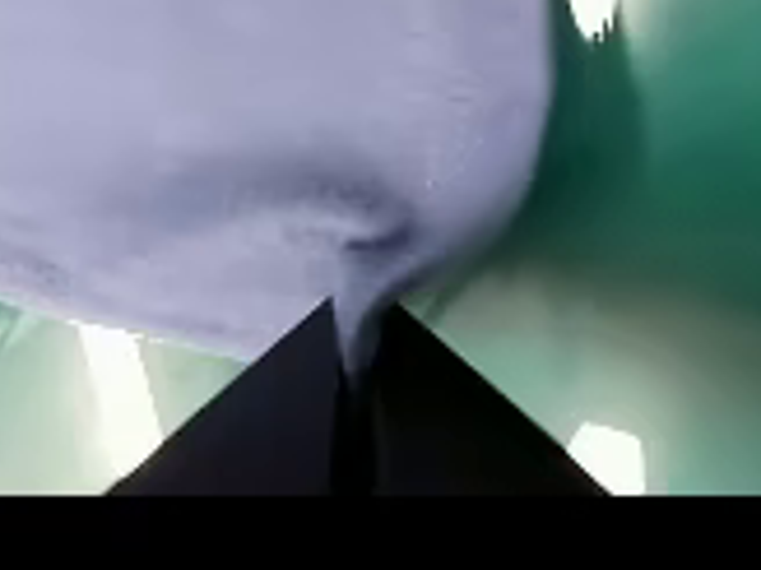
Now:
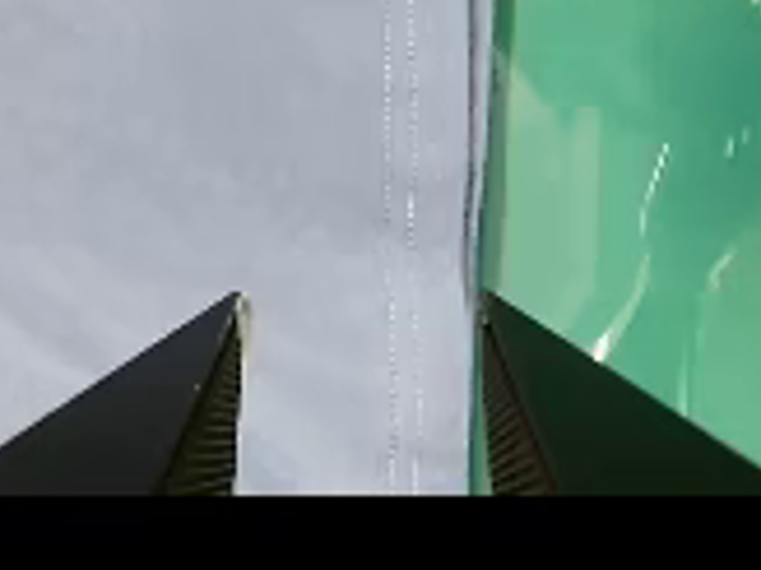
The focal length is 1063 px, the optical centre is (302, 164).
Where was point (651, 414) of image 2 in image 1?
on the gripper
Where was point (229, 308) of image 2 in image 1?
on the gripper
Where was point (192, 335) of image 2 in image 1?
on the gripper
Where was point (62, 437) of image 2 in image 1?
on the gripper
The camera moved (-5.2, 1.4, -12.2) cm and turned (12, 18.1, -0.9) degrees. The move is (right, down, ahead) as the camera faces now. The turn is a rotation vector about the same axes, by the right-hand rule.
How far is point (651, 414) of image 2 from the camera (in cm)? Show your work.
Same point in image 1: it moves with the camera, so can't triangulate
Estimated depth ≈ 12.5 cm
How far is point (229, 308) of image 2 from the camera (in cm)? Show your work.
Same point in image 1: it moves with the camera, so can't triangulate
Estimated depth ≈ 16.0 cm
